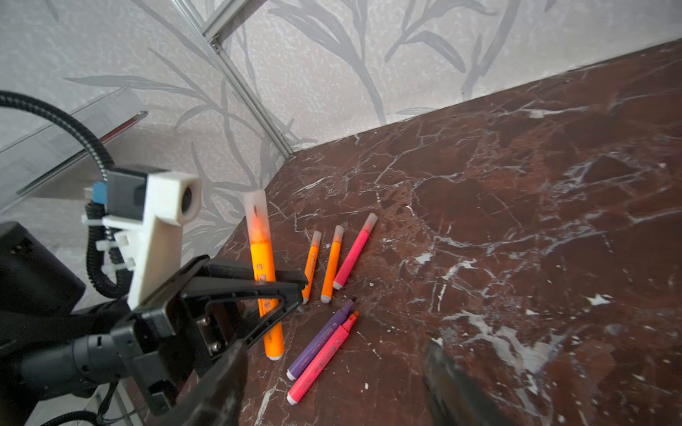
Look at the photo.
If a horizontal line sweeps down the photo from its top edge, which would it touch first, the capped red-pink pen at 354,254 or the uncapped red-pink pen at 313,368?
Answer: the capped red-pink pen
Cropping in from just one edge, from which edge, bottom or top, would the capped red-pink pen at 354,254 survive longer than the uncapped purple pen at 320,339?
Answer: bottom
